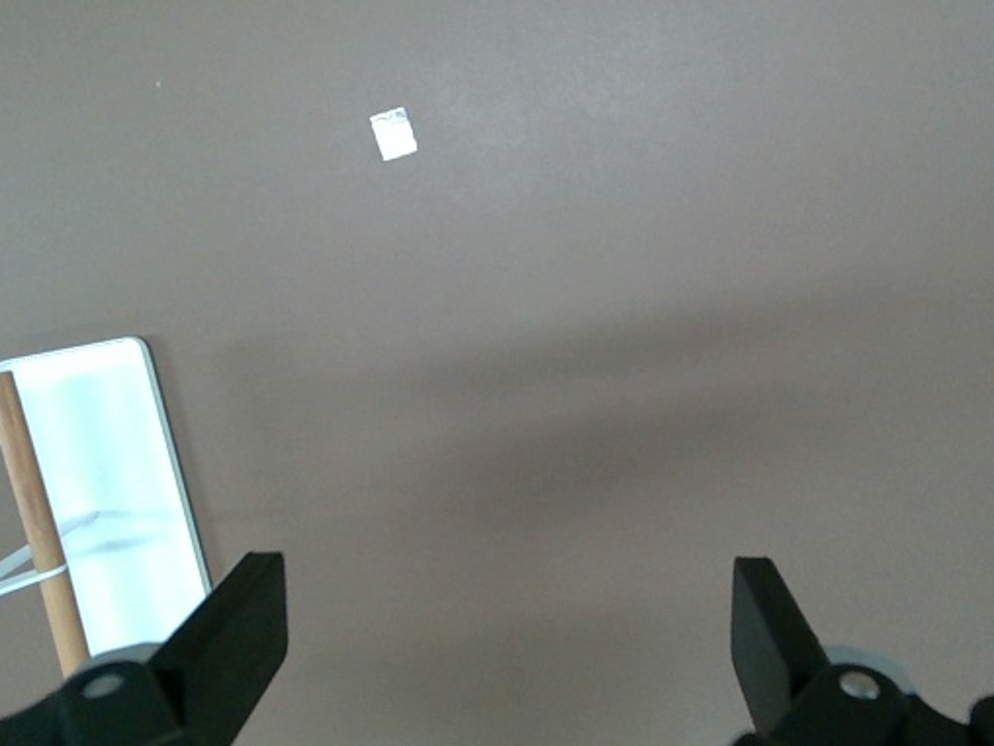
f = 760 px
Sideways move to line up with the sticks at <26, 494>, please. (in cm) A rough figure will do. 29 centimetres to the left.
Question for the scene: gripper goes 30 centimetres ahead in its facing direction — is the sticks at <26, 494> still beyond it? Answer yes or no. No.
